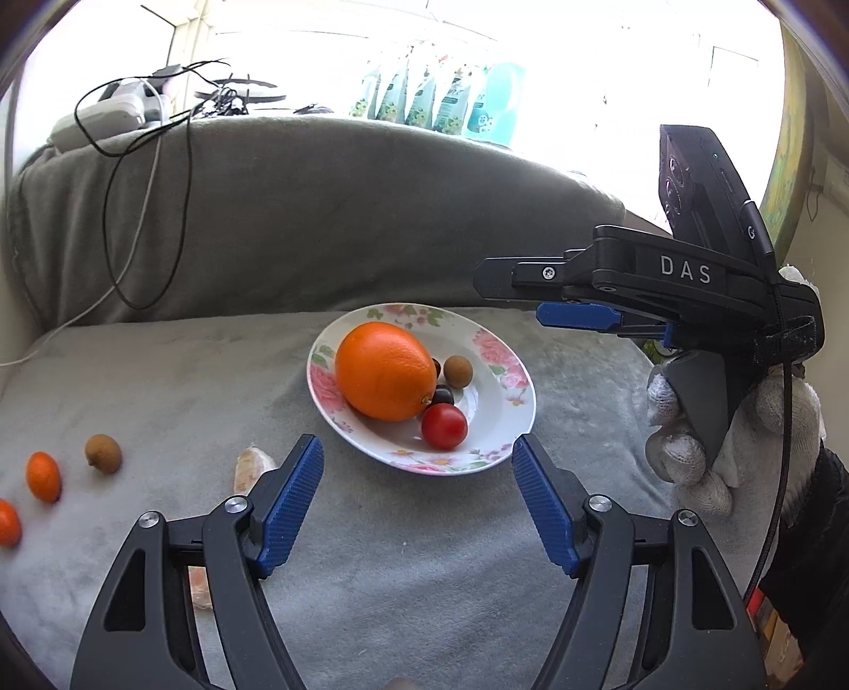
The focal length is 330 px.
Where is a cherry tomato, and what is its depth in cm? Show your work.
Pixel: (443, 422)
Endpoints: (421, 426), (467, 426)
Size in the image = 467 − 421 = 46 px
Physical size ≈ 3.2 cm
Depth = focal length × physical size / size in the image = 330 × 3.2 / 46 = 23.0 cm
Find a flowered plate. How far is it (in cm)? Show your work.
Pixel: (499, 398)
Endpoints: (312, 347), (530, 429)
Size in the image = √((530 − 312)² + (429 − 347)²) = 233 px
Physical size ≈ 17.5 cm
Depth = focal length × physical size / size in the image = 330 × 17.5 / 233 = 24.8 cm
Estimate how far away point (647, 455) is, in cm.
13.4
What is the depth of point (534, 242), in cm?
39.1
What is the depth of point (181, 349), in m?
0.240
